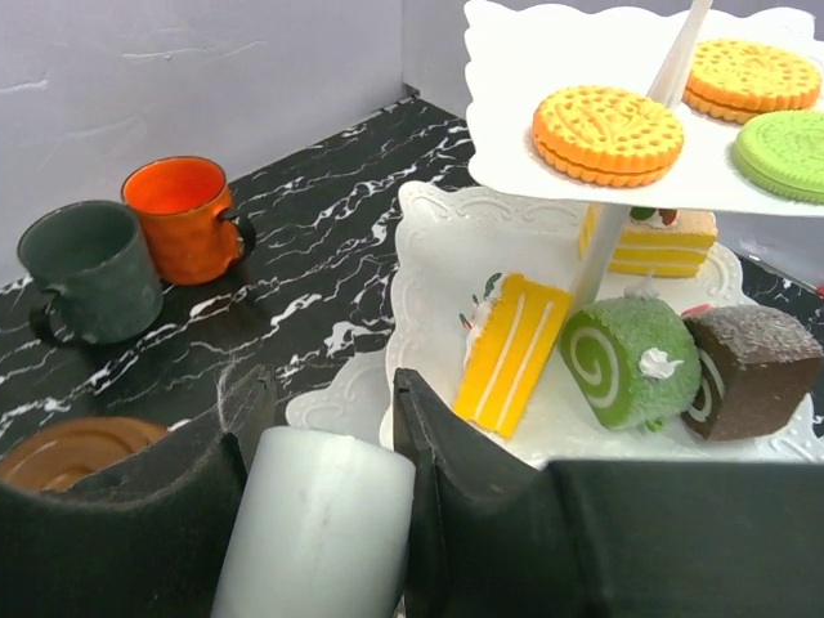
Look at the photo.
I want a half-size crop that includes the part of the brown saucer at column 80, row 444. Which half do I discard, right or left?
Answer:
right
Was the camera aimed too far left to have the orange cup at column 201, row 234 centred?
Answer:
no
